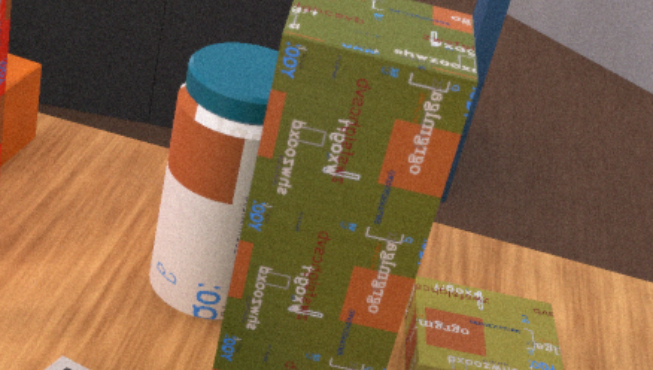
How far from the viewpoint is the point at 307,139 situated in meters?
0.396

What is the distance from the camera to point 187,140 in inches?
19.98

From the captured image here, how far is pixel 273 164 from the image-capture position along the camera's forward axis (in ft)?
1.324

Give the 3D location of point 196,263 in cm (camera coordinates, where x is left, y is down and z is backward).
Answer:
(6.6, 4.0, -53.5)

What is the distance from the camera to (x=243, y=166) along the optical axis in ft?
1.648

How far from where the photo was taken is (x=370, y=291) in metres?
0.431

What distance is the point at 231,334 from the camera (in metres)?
0.449

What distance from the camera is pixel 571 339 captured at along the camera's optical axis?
2.006 ft

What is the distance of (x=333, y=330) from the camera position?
0.443 meters
